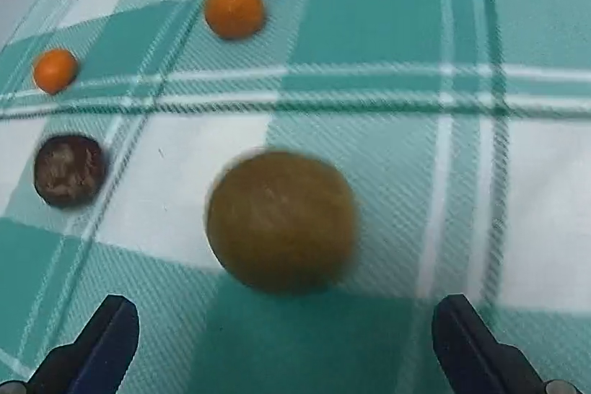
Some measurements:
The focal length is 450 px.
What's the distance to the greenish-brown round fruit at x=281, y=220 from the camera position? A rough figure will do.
13 centimeters
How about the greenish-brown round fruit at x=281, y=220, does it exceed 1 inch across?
yes
